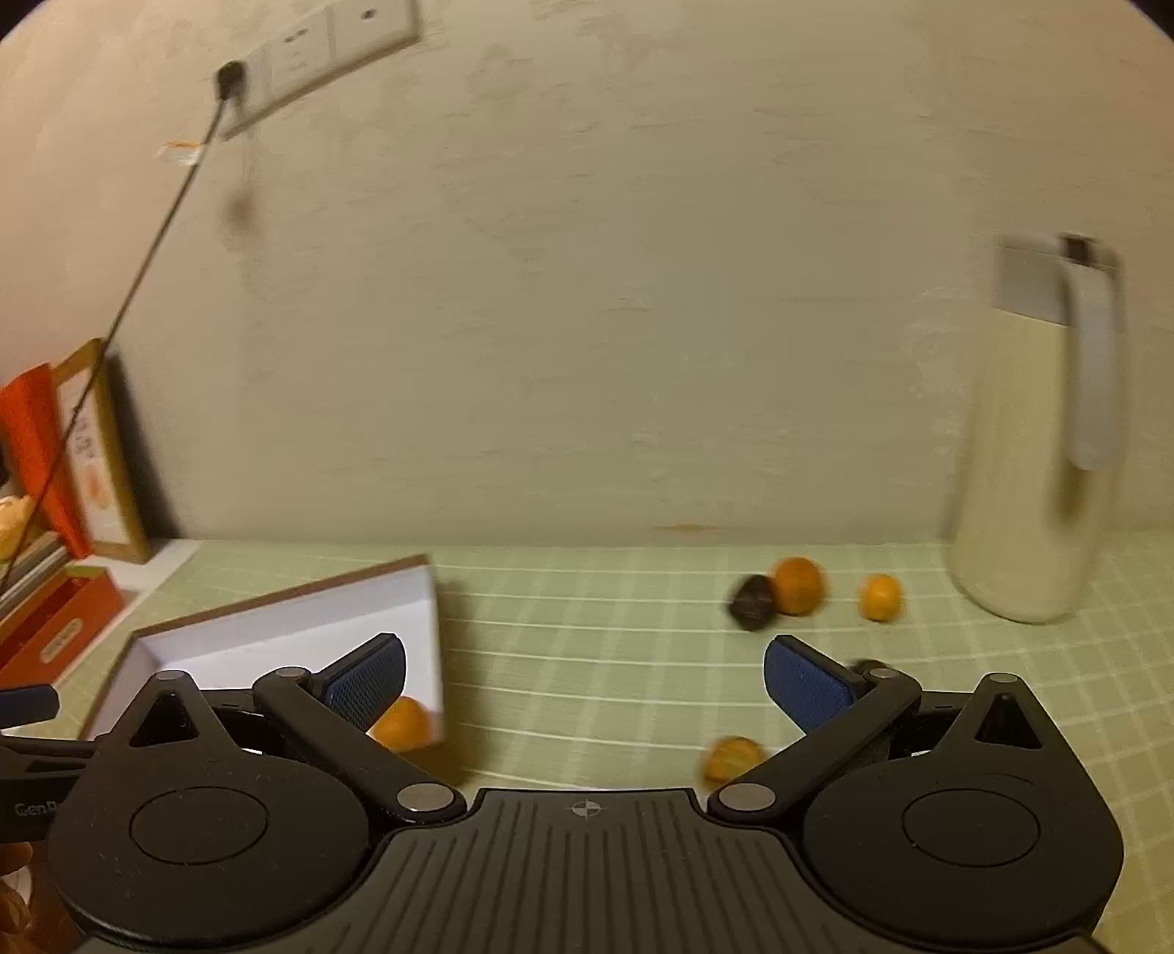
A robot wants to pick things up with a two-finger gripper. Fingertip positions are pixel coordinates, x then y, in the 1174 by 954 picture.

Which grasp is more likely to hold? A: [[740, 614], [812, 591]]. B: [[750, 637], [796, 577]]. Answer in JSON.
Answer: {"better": "B", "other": "too_narrow"}

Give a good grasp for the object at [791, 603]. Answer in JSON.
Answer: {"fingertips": [[719, 589], [790, 638]]}

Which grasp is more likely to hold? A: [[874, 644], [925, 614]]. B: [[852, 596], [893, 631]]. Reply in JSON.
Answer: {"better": "B", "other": "misses"}

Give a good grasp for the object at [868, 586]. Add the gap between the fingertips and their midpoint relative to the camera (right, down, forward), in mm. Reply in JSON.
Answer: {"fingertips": [[836, 598], [921, 607]], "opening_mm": 67, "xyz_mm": [216, 72, 360]}

